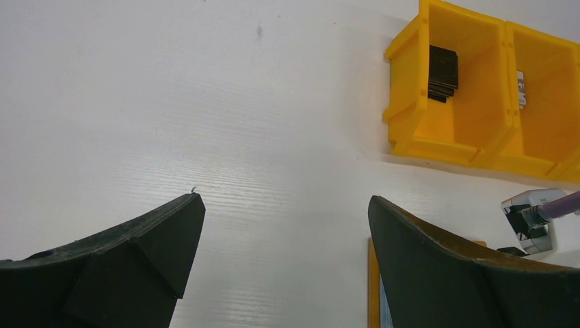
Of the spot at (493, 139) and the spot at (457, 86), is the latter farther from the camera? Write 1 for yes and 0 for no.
1

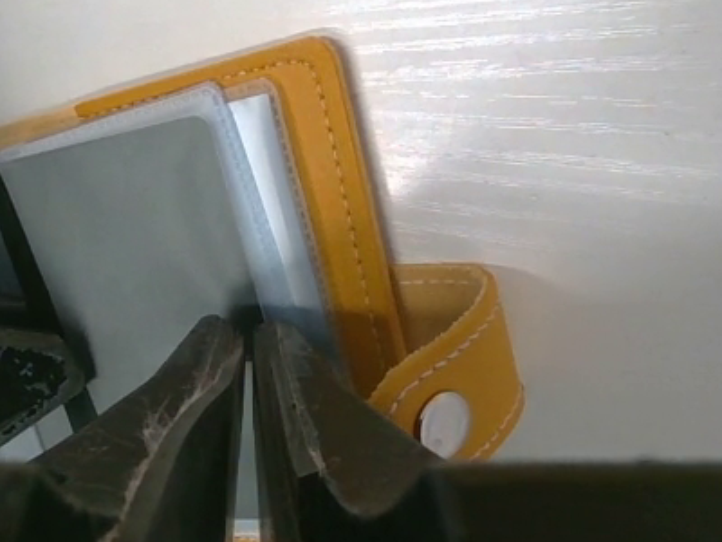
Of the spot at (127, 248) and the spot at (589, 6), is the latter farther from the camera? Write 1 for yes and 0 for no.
0

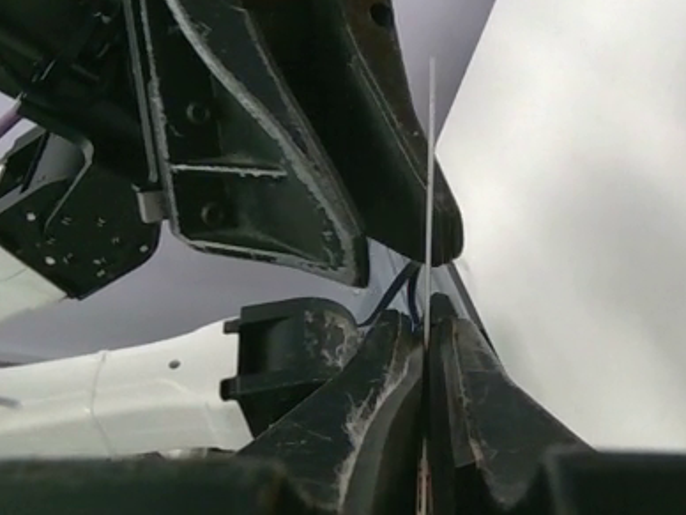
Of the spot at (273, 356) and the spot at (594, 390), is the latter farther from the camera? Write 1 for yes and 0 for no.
0

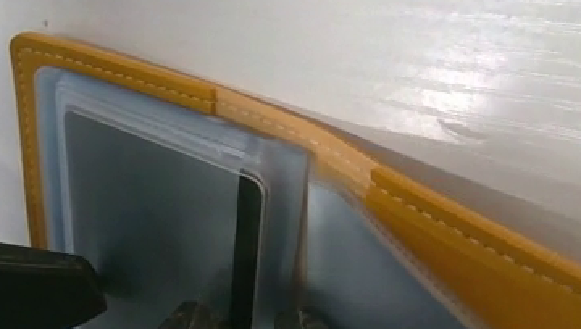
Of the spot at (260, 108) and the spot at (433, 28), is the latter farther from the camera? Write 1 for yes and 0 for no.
0

